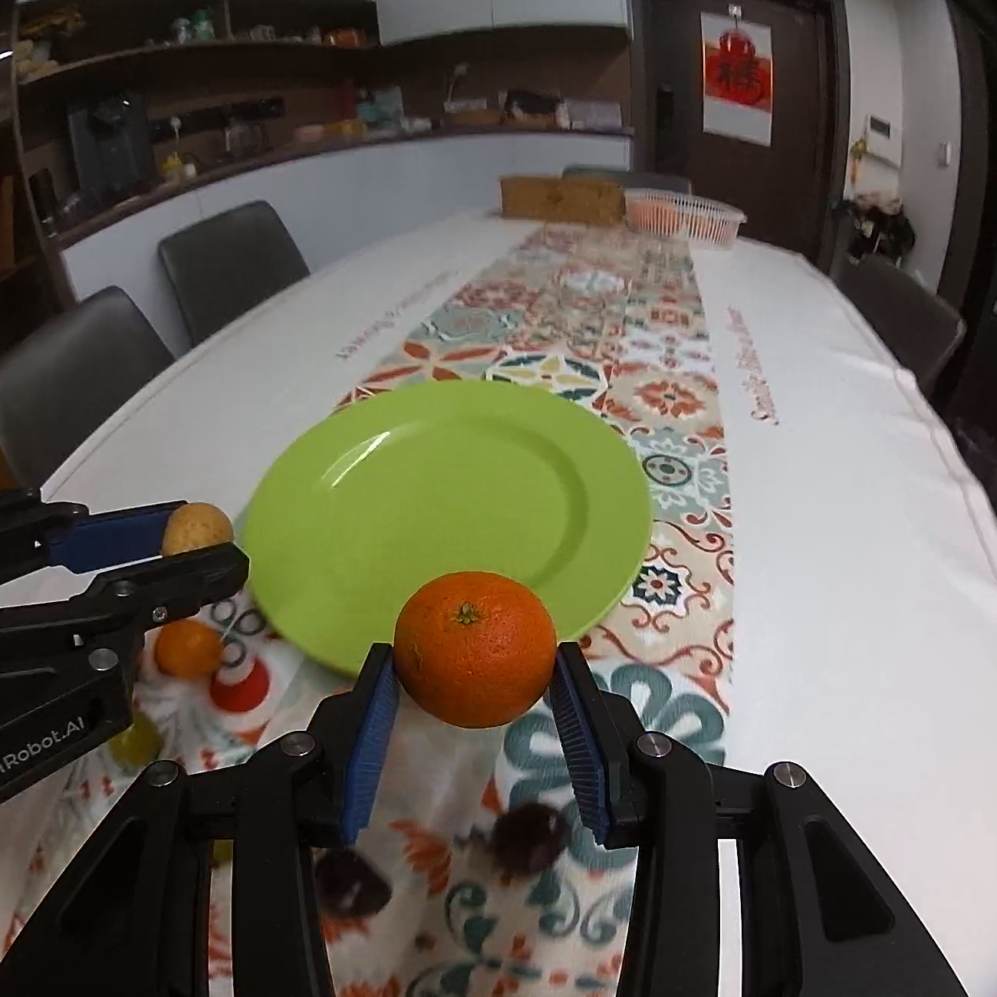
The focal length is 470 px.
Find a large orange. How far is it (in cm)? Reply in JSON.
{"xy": [474, 635], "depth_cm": 10.1}
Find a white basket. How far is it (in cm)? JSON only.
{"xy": [699, 219], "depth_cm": 70.3}
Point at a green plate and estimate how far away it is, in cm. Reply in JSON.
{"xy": [419, 482], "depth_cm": 27.3}
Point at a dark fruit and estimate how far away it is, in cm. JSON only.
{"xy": [529, 839], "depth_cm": 13.0}
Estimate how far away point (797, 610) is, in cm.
20.1
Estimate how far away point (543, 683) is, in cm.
10.7
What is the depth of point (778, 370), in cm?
37.0
